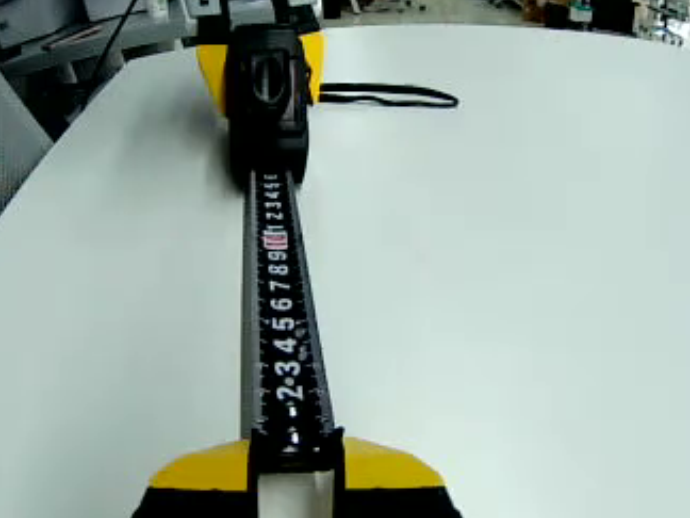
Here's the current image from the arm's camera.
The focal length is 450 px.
Please tell me whether the spot at 512,111 or the spot at 363,158 is farther from the camera.
Answer:
The spot at 512,111 is more distant.
Please tell me whether the spot at 67,154 or the spot at 113,116 is farther from the camera.
Answer:
The spot at 113,116 is more distant.
Please tell me whether the spot at 111,331 or the spot at 501,101 is farther from the camera.
Answer:
The spot at 501,101 is more distant.
please estimate depth for the spot at 667,261
A rough figure will do.
Answer:
I'd say 20cm.
